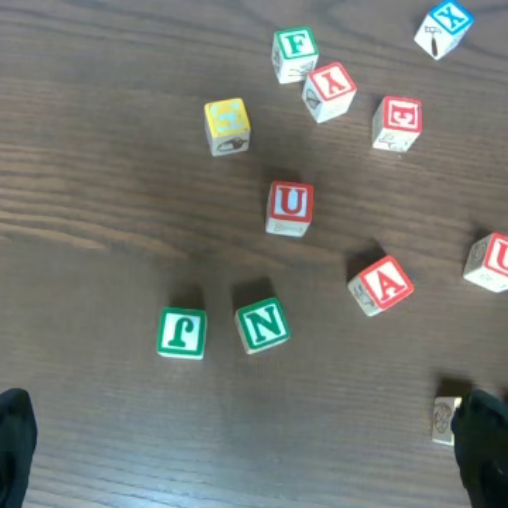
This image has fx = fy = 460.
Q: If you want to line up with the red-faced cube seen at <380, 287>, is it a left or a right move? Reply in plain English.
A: Right, I think.
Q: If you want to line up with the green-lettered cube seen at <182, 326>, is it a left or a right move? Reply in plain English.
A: Left, I think.
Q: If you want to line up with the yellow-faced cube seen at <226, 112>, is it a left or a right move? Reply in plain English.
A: Left, I think.
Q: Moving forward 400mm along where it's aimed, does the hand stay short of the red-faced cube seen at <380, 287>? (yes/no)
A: no
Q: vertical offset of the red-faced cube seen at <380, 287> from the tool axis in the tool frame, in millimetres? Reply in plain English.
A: It's 87mm down.
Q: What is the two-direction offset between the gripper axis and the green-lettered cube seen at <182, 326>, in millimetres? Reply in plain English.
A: You'd move 38mm left and 103mm down.
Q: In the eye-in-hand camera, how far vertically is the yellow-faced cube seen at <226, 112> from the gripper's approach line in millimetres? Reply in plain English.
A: Moving 16mm up aligns it.
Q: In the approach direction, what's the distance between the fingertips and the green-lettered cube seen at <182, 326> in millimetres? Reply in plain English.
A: Estimated 179mm.
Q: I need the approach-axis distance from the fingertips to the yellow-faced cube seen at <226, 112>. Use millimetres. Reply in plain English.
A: Approx. 292mm.
